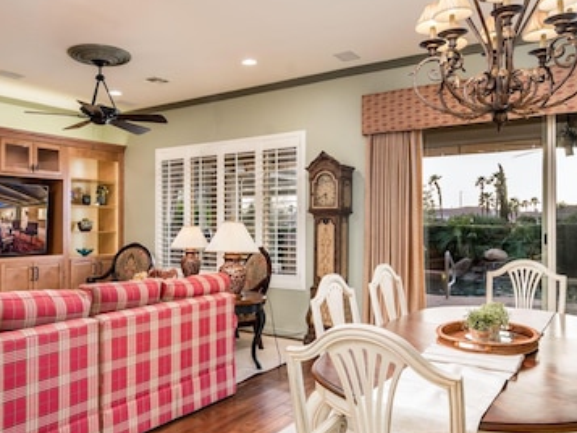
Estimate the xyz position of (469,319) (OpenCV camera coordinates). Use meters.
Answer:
(0.79, 0.46, 2.33)

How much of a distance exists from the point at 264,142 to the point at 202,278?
2.74 meters

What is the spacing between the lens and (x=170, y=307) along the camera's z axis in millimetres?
3237

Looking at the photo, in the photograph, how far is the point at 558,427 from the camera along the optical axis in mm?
1453

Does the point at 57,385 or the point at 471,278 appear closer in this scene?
the point at 57,385

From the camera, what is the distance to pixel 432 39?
2639 millimetres

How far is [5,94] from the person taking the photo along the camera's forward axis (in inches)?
243

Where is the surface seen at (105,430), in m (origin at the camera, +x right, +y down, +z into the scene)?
(-1.04, 1.21, 2.76)

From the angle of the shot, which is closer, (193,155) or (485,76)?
(485,76)

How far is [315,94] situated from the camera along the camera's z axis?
579cm

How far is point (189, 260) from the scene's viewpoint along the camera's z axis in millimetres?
5339

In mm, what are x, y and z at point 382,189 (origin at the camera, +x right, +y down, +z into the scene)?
(909, -248, 5237)

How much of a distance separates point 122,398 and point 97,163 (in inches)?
203

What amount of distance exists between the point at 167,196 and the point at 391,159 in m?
3.13

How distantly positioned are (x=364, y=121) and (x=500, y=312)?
3.32 m

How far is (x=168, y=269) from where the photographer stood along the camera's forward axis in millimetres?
6464

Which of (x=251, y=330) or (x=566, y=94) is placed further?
(x=251, y=330)

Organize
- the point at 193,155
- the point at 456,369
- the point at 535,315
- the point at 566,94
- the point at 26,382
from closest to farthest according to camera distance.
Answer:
1. the point at 456,369
2. the point at 26,382
3. the point at 535,315
4. the point at 566,94
5. the point at 193,155

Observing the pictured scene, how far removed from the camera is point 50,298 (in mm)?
2572

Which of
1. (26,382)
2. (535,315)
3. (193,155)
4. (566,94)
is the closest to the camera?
(26,382)

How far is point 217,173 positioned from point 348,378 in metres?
5.24

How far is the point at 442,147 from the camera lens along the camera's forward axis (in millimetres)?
5216

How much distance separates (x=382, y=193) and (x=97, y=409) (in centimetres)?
344
